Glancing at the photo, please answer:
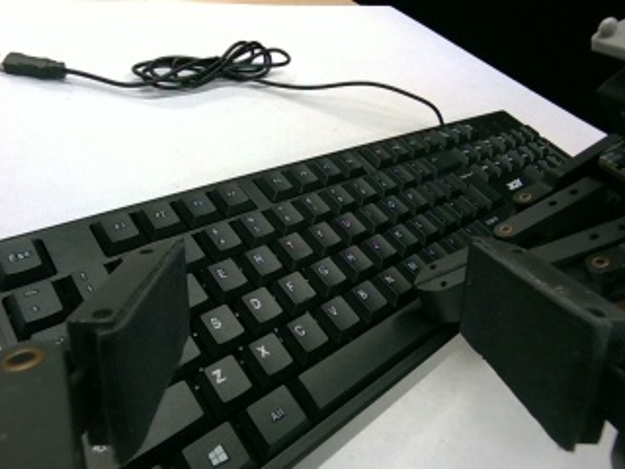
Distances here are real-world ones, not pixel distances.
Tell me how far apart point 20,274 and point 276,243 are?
0.338 feet

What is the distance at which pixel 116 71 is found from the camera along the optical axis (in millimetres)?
300

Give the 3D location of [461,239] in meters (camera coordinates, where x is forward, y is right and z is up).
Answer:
(0.246, 0.085, -0.003)

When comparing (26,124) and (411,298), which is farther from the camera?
(26,124)

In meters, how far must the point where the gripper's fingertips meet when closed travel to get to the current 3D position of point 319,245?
0.092

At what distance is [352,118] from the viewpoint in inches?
13.96

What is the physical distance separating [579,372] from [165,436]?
0.373 ft

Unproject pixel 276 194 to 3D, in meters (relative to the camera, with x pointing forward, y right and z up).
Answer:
(0.221, -0.019, 0.021)

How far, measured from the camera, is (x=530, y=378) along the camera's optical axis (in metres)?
0.082

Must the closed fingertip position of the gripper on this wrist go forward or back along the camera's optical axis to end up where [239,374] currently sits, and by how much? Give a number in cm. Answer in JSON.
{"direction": "forward", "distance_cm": 3.6}

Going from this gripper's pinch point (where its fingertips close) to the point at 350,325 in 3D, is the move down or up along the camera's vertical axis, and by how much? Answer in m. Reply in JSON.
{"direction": "down", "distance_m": 0.031}

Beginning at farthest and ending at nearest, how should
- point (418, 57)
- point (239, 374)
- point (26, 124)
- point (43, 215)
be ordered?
point (418, 57)
point (26, 124)
point (43, 215)
point (239, 374)

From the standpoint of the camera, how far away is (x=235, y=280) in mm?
176

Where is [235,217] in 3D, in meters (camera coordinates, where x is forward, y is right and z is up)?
(0.204, -0.037, 0.008)

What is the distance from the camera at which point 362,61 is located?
449mm

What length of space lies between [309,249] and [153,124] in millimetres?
145

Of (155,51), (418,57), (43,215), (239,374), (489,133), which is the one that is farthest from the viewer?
(418,57)

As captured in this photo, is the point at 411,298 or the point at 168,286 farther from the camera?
the point at 411,298

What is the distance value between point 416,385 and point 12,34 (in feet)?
1.166

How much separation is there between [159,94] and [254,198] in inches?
5.35

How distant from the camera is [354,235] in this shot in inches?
8.60

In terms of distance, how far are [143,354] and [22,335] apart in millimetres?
94

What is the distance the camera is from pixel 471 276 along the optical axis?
9.9 cm

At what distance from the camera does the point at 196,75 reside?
30.9 cm

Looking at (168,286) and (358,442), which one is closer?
(168,286)

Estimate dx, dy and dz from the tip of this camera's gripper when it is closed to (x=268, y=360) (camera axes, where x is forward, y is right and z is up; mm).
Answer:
(43, -21, -39)

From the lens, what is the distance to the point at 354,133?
1.105 feet
